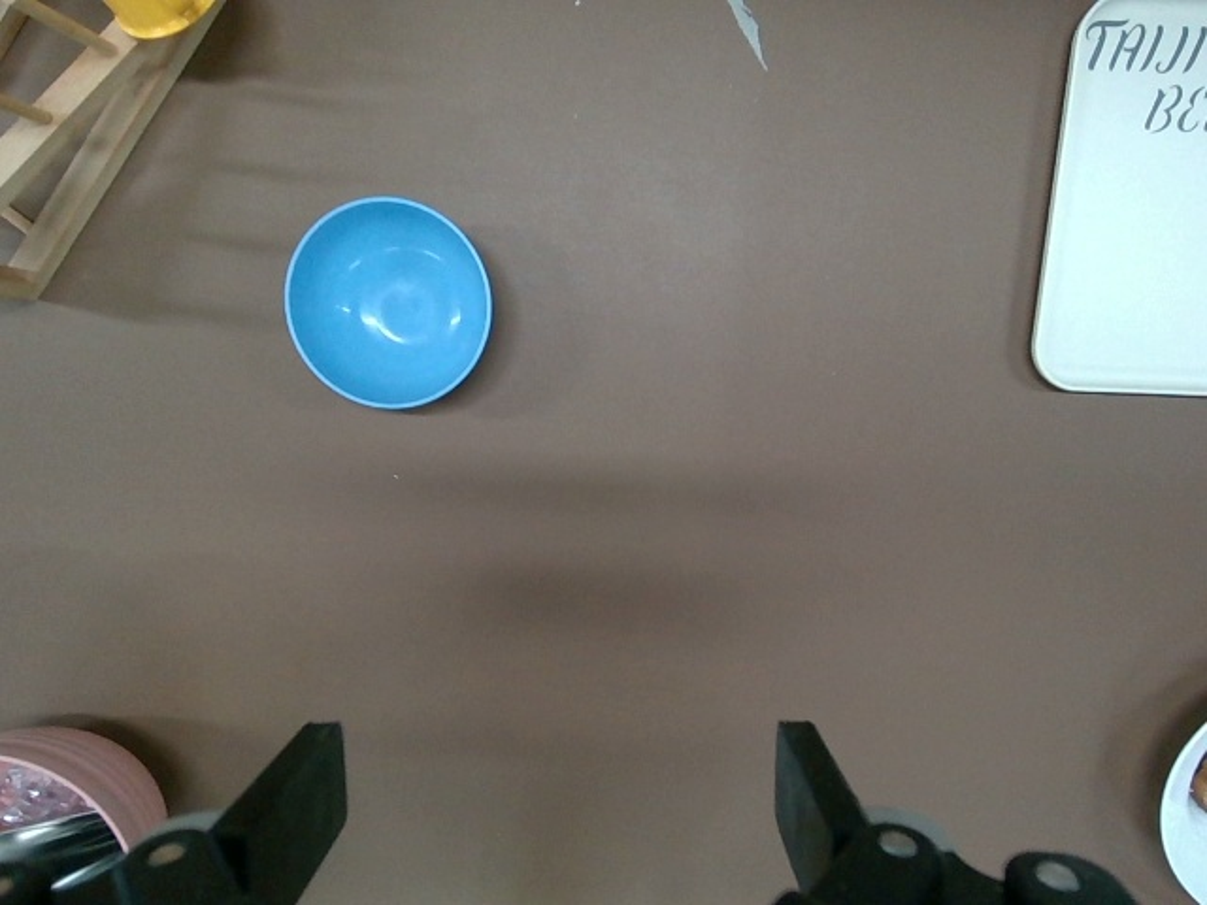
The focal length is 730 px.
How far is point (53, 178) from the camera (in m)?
0.51
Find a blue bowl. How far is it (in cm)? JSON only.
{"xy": [387, 287], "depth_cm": 50.7}
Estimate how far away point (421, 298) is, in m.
0.51
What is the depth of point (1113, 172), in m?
0.50
